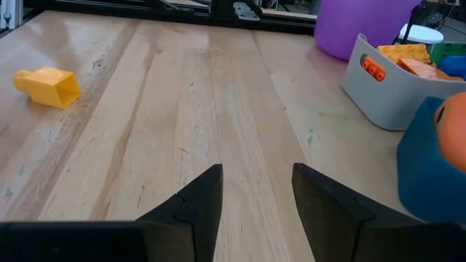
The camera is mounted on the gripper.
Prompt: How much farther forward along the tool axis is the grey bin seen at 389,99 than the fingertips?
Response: Roughly 19.1 cm.

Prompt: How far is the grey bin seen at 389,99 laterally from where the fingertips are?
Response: 18.2 cm right.

